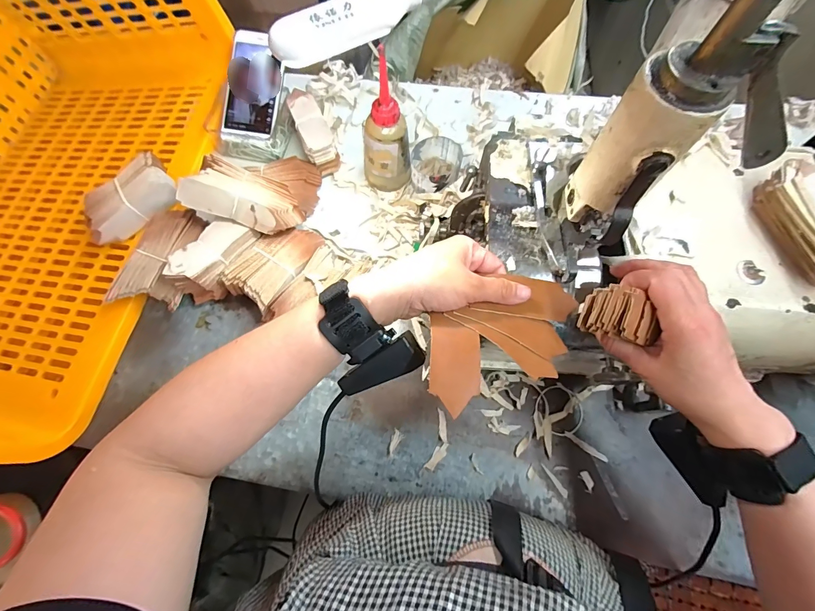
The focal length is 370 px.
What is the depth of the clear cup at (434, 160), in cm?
51.1
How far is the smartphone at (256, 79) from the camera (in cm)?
51.4
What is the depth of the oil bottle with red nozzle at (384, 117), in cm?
45.8
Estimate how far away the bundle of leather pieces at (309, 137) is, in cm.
50.6
